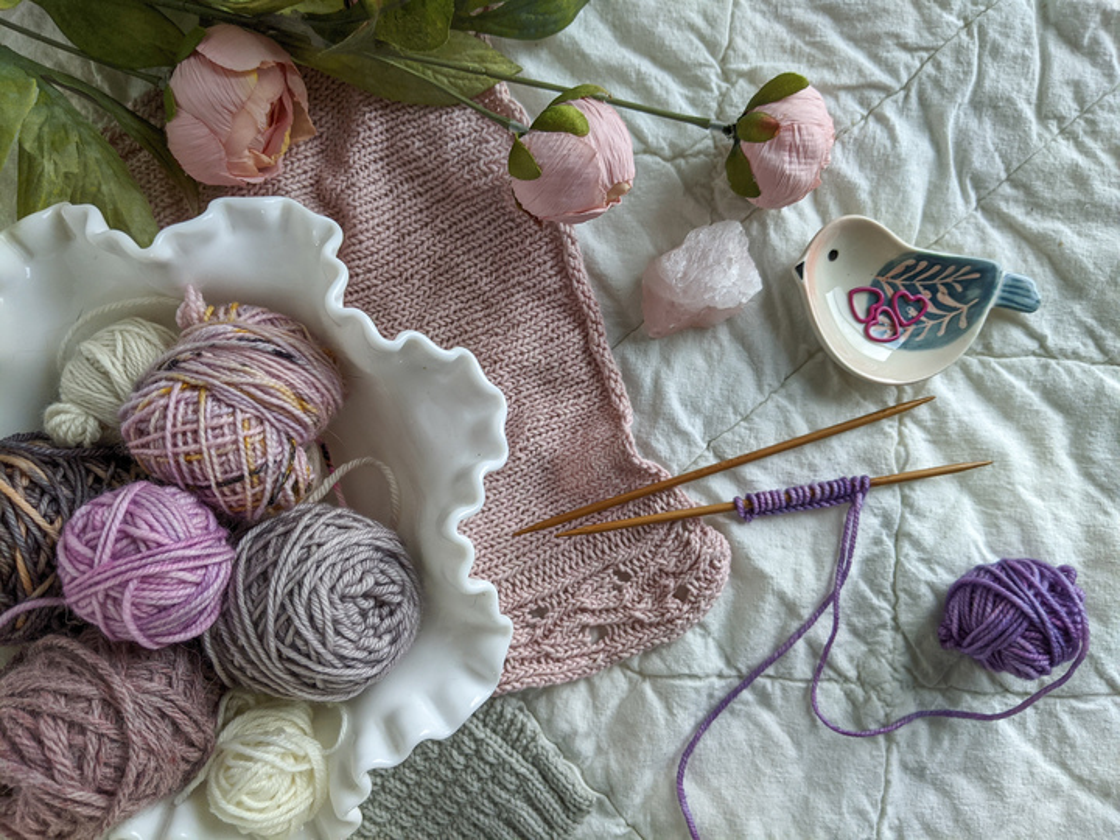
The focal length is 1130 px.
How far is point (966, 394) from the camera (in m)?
0.425
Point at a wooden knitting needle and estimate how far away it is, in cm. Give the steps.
Location: (731, 504)
Edges: (557, 535), (990, 461)
Size in the image = sqrt((990 - 557)^2 + (535 - 461)^2) = 439 px
Actual size: about 15.8 cm
Distance = focal length * actual size / size in the image = 1130 * 15.8 / 439 = 40.7 cm
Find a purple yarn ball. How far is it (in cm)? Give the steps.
Location: (145, 565)
Edges: (58, 545), (224, 584)
Size in the image = sqrt((224 - 58)^2 + (584 - 545)^2) = 171 px
Actual size: about 4.9 cm
Distance = focal length * actual size / size in the image = 1130 * 4.9 / 171 = 32.4 cm
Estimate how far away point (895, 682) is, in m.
0.418
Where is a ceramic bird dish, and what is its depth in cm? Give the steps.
Location: (899, 301)
Edges: (800, 285), (1033, 310)
Size in the image = sqrt((1033 - 800)^2 + (310 - 285)^2) = 234 px
Actual size: about 8.8 cm
Distance = focal length * actual size / size in the image = 1130 * 8.8 / 234 = 42.5 cm
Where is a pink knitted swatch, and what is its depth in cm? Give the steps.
Location: (523, 349)
Edges: (313, 73), (654, 643)
Size in the image = sqrt((654 - 313)^2 + (643 - 73)^2) = 664 px
Actual size: about 24.0 cm
Distance = focal length * actual size / size in the image = 1130 * 24.0 / 664 = 40.8 cm
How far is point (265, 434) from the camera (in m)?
0.331
